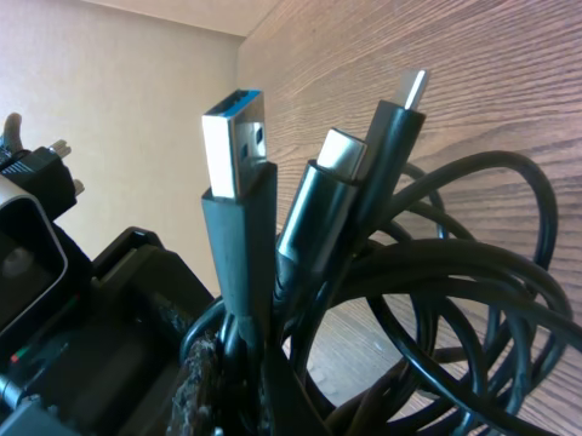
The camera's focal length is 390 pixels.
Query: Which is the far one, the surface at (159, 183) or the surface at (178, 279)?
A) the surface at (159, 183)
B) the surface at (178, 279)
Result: A) the surface at (159, 183)
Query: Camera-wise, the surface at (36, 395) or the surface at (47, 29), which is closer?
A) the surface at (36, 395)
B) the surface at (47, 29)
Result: A) the surface at (36, 395)
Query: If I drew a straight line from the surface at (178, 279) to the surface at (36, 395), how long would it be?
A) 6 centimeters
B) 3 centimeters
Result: A) 6 centimeters
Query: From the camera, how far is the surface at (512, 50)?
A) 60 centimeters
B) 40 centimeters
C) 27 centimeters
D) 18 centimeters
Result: C) 27 centimeters
